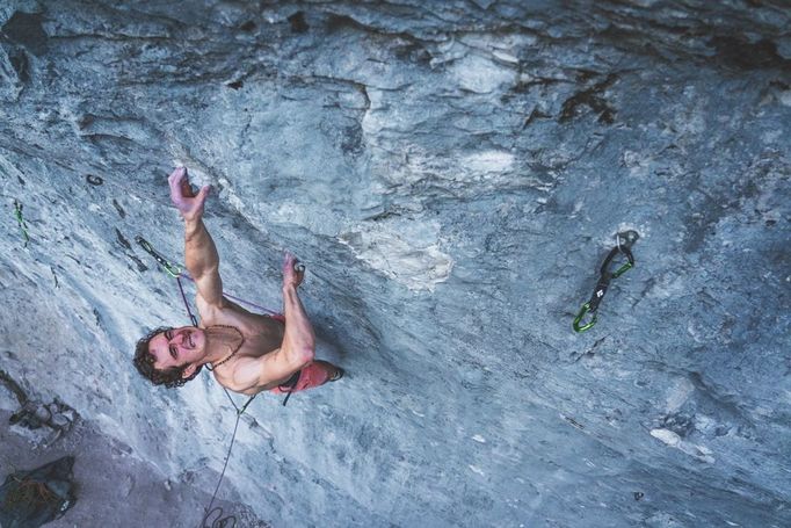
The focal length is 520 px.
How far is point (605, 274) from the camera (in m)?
1.794
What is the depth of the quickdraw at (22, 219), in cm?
319.9
